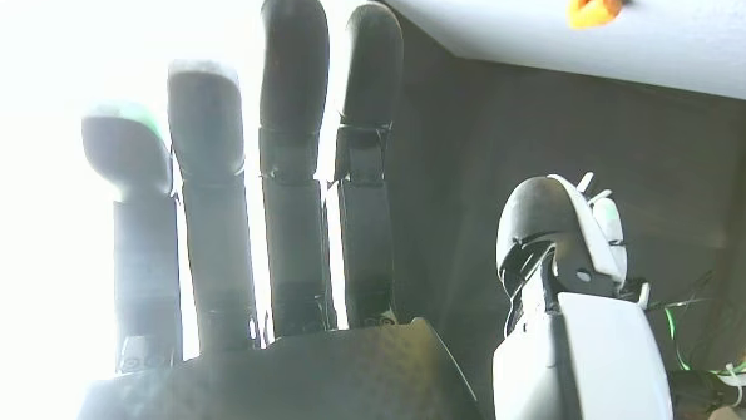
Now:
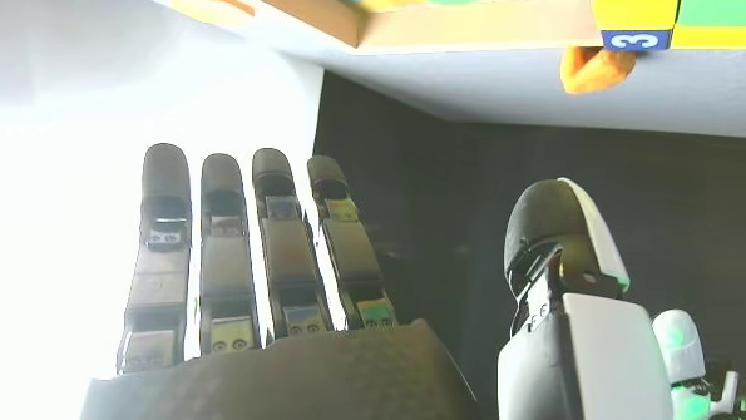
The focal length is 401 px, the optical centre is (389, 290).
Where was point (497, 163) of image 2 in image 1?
[497, 99]
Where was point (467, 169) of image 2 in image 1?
[470, 103]
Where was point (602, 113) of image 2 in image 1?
[592, 57]
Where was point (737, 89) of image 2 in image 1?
[694, 40]
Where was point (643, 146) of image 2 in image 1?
[622, 92]
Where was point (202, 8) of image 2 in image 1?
out of view
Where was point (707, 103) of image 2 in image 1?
[673, 52]
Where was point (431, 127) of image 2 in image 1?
[444, 60]
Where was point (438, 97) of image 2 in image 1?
[458, 29]
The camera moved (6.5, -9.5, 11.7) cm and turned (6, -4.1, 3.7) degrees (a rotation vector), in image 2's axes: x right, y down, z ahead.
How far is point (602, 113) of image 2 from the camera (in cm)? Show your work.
Match in image 1: (592, 57)
Lens distortion: too large to triangulate
Depth: about 52.0 cm
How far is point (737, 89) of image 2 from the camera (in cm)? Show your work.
Match in image 1: (694, 40)
Lens distortion: too large to triangulate
Depth: about 34.9 cm
